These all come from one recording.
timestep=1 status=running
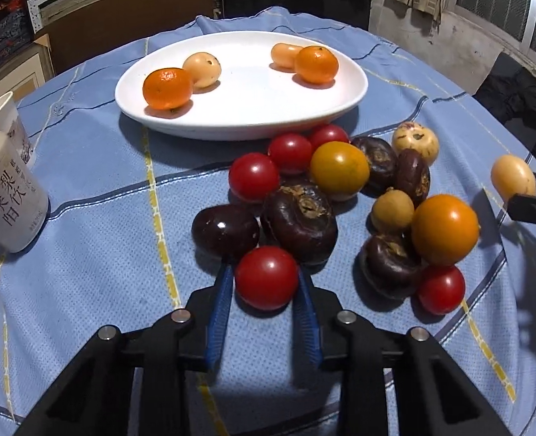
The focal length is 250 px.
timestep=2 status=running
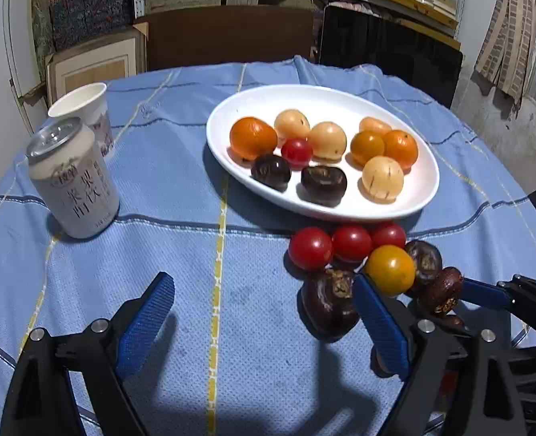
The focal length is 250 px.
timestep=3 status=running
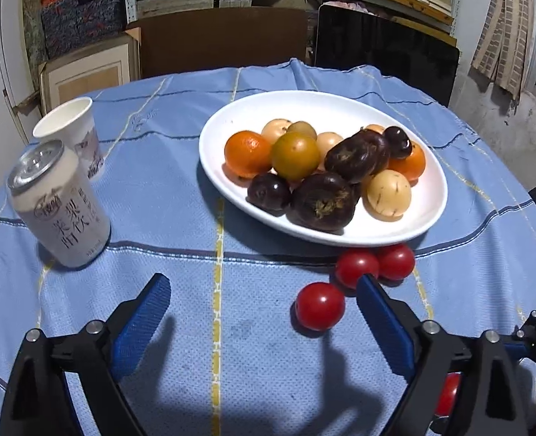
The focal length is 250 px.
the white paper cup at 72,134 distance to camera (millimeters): 165
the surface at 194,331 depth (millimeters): 140
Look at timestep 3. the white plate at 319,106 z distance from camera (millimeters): 309
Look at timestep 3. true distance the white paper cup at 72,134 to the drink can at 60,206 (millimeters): 96
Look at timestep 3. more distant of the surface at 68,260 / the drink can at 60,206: surface at 68,260
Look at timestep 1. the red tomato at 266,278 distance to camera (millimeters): 102
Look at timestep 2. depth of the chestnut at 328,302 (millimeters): 136
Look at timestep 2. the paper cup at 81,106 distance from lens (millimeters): 167
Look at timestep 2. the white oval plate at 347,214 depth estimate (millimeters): 160
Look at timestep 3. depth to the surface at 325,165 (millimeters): 186
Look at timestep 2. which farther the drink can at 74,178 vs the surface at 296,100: surface at 296,100
